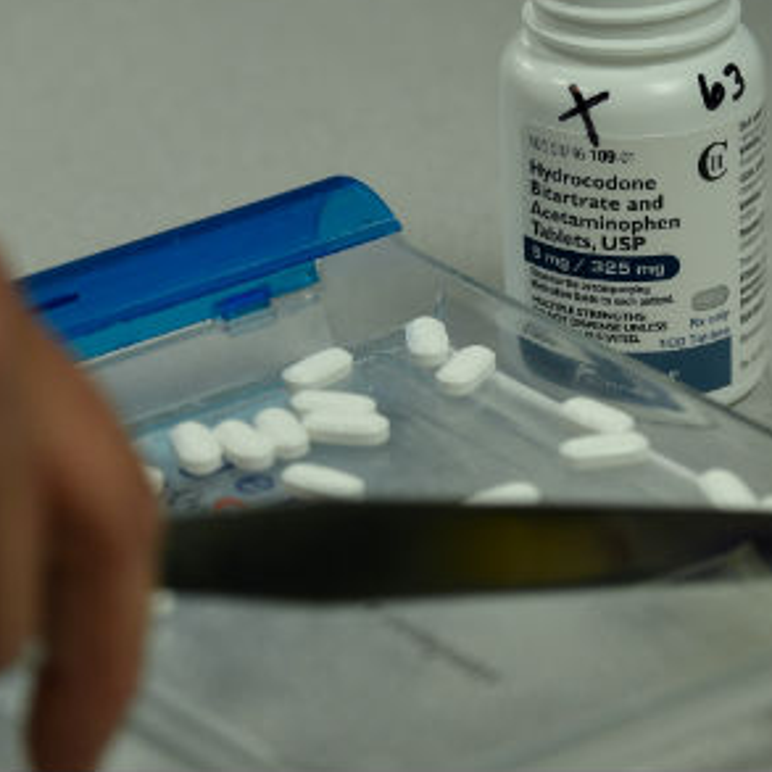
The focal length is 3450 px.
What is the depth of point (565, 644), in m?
0.525
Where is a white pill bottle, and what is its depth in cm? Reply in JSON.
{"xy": [638, 151], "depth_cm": 58.6}
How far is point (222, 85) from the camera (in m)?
0.764
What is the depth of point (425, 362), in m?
0.602
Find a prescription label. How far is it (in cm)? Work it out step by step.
Location: (652, 243)
Opposite edges: (528, 125), (762, 359)
Span in the image = sqrt((762 - 528)^2 + (359 - 125)^2) = 331 px
Real span ≈ 5.8 cm
Depth = focal length * real span / span in the image = 3450 * 5.8 / 331 = 60.5 cm
